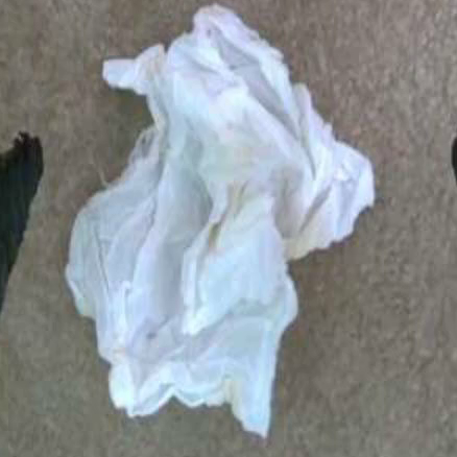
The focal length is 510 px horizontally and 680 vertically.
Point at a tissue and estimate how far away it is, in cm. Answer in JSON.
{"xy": [213, 270], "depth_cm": 15.9}
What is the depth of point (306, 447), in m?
0.172
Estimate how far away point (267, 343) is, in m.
0.147
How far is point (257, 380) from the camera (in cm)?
14.8
